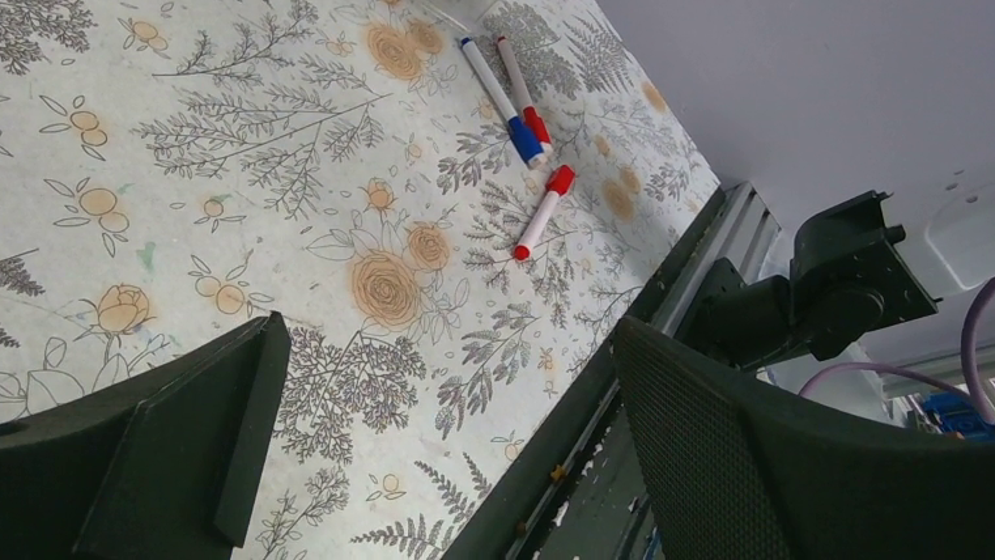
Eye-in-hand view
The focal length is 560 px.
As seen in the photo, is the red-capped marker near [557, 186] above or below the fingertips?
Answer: above
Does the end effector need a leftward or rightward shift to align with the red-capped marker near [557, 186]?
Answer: right
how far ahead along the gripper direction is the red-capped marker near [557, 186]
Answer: 8.4 inches
